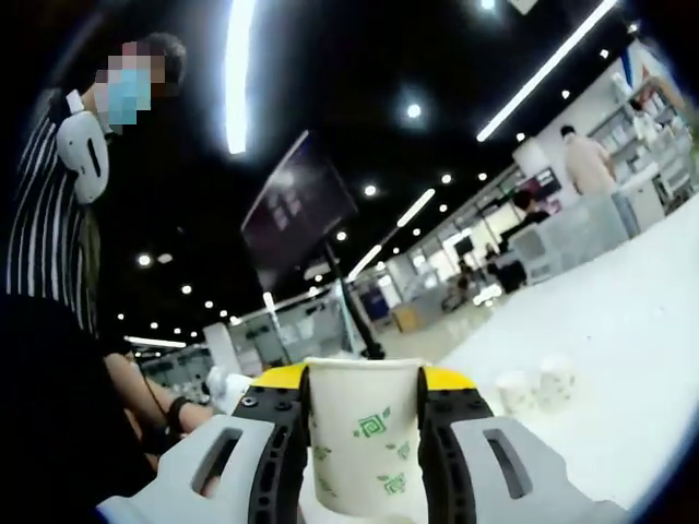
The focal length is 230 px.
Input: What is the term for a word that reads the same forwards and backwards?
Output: A word that reads the same forwards and backwards is called a palindrome.
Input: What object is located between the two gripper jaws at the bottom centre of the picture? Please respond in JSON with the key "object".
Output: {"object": "cup"}
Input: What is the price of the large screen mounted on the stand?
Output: It cannot be determined from the photo.
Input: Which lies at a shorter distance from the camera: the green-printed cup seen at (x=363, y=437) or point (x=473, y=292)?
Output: The green-printed cup seen at (x=363, y=437), I think.
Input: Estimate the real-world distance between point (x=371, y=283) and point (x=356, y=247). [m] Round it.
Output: Approximately 0.9 meters.
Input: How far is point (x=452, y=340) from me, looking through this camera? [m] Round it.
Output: Roughly 3.4 meters from the viewpoint.
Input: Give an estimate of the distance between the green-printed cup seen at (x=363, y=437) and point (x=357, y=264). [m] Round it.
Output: I get 5.3 meters.
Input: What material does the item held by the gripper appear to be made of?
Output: Most likely paper
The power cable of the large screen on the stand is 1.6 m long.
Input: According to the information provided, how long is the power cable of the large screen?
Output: 1.6 m
